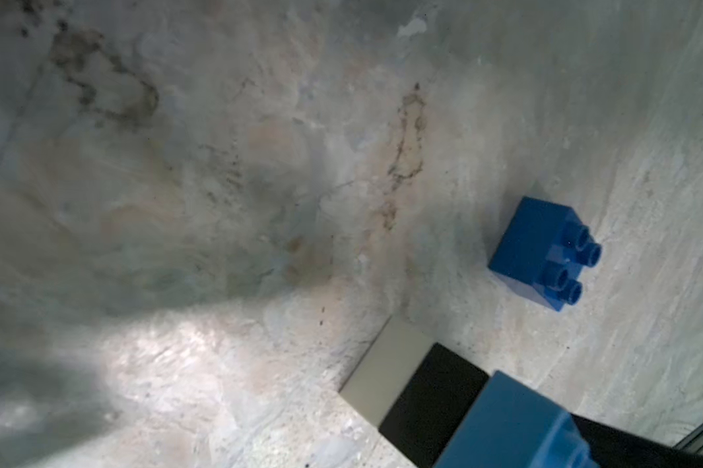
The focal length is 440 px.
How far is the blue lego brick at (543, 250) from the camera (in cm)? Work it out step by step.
Physical size ~ 3.4 cm
Endpoints: (505, 231), (581, 270)
Size in the image = sqrt((581 - 505)**2 + (270 - 231)**2) = 85 px
Depth = focal length * physical size / size in the image = 440 * 3.4 / 85 = 17.6 cm
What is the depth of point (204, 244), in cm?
10.9
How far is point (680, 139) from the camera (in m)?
0.245
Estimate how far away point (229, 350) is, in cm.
12.1
